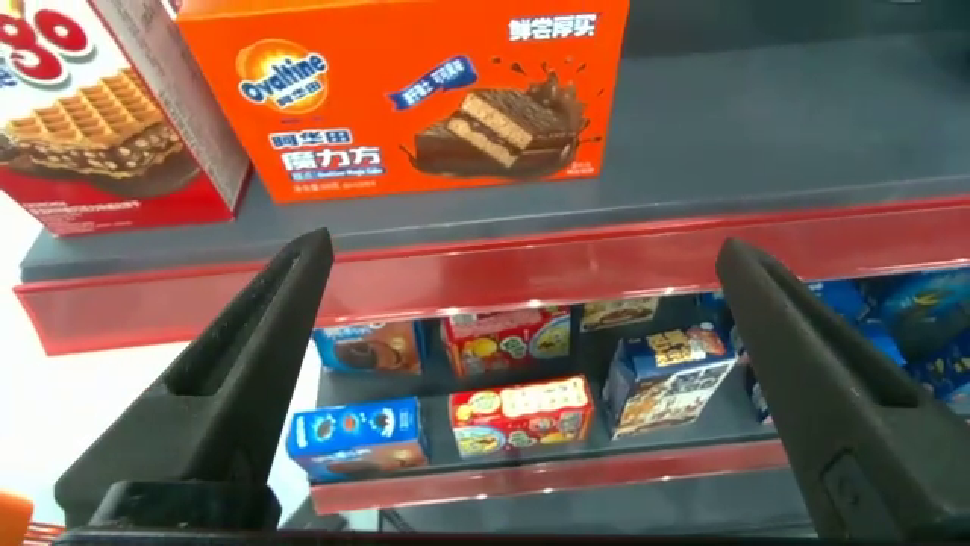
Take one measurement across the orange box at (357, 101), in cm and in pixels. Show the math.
True size ≈ 17.1 cm
Endpoints: (219, 101), (611, 101)
Apparent size = 611 − 219 = 392 px
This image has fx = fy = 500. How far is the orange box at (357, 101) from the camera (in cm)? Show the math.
Depth = focal length × true size ÷ apparent size = 500 × 17.1 ÷ 392 = 21.8 cm
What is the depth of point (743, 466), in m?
0.583
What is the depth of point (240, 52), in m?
0.196
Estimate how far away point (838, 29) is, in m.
0.355
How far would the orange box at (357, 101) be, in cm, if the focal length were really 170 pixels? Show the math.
Depth = focal length × true size ÷ apparent size = 170 × 17.1 ÷ 392 = 7.4 cm
